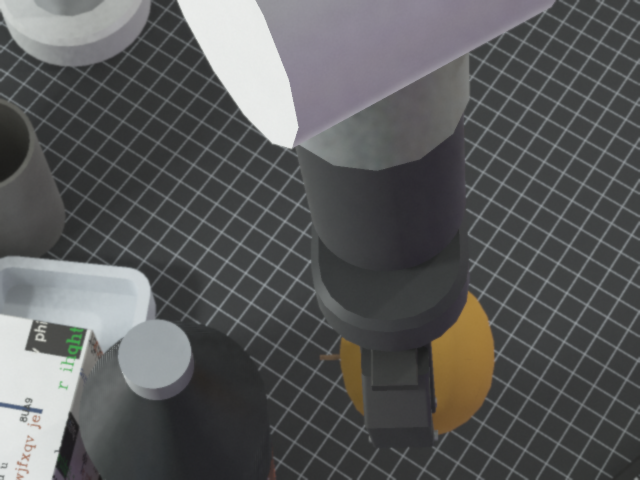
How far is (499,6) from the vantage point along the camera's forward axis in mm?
356

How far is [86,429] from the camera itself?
1.955 ft

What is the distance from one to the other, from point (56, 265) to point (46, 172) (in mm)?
62

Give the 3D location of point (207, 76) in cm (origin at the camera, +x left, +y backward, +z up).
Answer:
(8.2, -95.2, 12.0)

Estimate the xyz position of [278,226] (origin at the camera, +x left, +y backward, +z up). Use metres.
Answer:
(0.029, -0.902, 0.009)

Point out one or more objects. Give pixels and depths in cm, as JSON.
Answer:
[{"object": "bottle", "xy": [176, 407], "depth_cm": 55.4}]

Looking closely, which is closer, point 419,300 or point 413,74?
point 413,74

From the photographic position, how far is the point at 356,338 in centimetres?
49.1

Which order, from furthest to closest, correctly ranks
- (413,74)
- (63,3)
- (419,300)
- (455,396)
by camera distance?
(63,3), (455,396), (419,300), (413,74)

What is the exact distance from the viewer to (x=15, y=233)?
848 millimetres

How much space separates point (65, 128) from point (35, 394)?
31.4cm

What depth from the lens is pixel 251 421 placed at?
594mm

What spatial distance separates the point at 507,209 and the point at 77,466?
36.5cm

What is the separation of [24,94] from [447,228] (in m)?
0.55

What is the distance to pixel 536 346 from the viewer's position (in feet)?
2.85

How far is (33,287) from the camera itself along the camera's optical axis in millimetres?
879

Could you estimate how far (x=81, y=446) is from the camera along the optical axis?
69.8 cm

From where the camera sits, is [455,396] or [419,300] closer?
[419,300]
